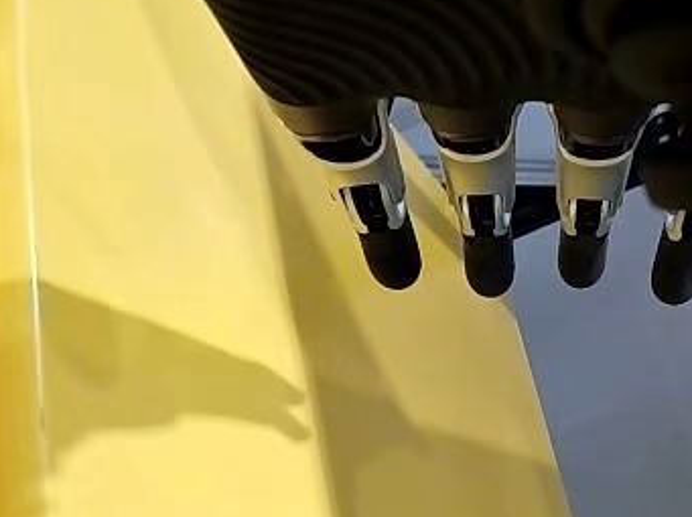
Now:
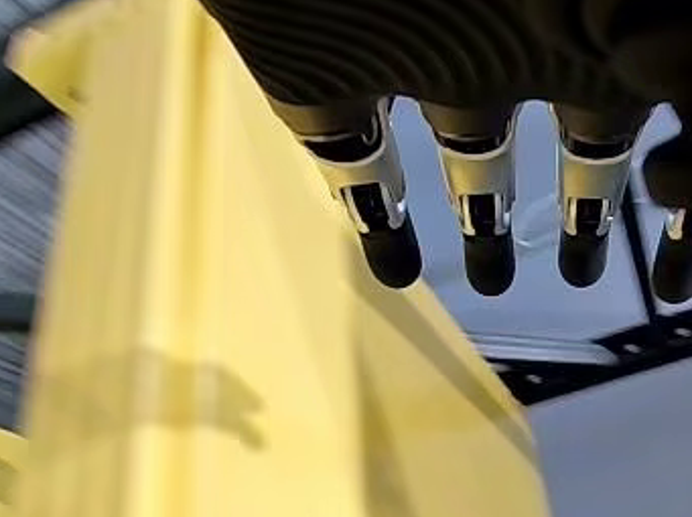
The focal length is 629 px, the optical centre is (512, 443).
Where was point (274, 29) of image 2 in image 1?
on the gripper
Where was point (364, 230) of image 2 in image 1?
on the gripper
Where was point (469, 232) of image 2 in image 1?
on the gripper
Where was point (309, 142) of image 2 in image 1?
on the gripper
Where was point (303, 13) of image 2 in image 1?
on the gripper
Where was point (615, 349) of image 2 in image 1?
hidden
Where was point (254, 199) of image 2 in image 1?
out of view
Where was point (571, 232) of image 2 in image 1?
on the gripper
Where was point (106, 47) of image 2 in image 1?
out of view
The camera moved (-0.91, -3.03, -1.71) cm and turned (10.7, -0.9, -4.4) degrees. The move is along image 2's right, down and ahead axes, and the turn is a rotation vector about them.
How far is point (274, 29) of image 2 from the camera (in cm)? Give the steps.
Same point in image 1: it moves with the camera, so can't triangulate
Estimated depth ≈ 7.8 cm
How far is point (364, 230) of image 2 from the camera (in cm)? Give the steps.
Same point in image 1: it moves with the camera, so can't triangulate
Estimated depth ≈ 15.0 cm
